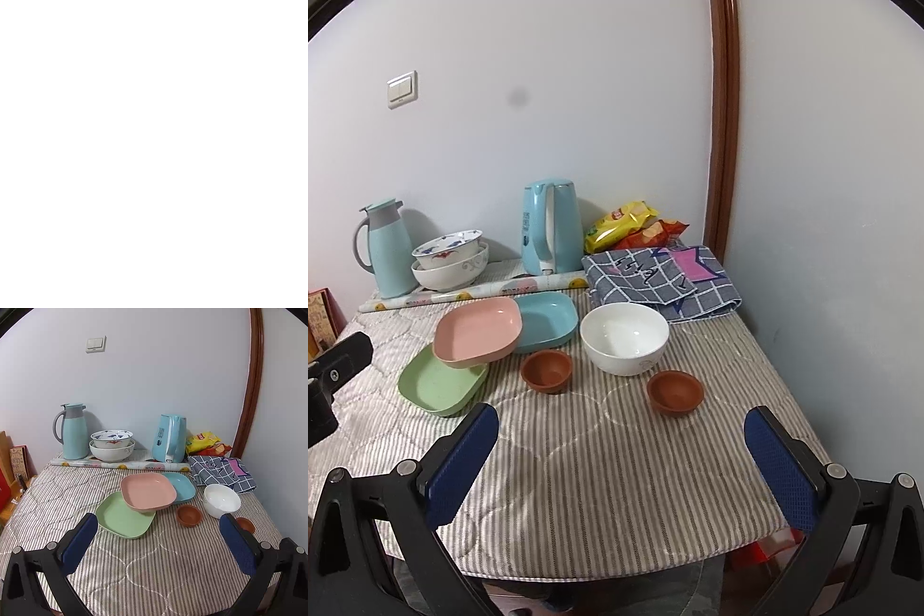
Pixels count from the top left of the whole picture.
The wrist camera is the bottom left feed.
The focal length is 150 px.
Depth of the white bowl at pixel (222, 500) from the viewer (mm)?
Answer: Its depth is about 418 mm.
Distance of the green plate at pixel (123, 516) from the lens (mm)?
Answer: Maybe 358 mm.
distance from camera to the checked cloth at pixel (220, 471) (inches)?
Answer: Close to 21.3 in.
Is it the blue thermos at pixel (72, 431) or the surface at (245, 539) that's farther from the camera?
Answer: the blue thermos at pixel (72, 431)
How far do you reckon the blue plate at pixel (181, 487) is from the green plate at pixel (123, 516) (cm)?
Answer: Just about 22.1 cm.
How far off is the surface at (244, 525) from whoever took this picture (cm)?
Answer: Looks like 33.6 cm.
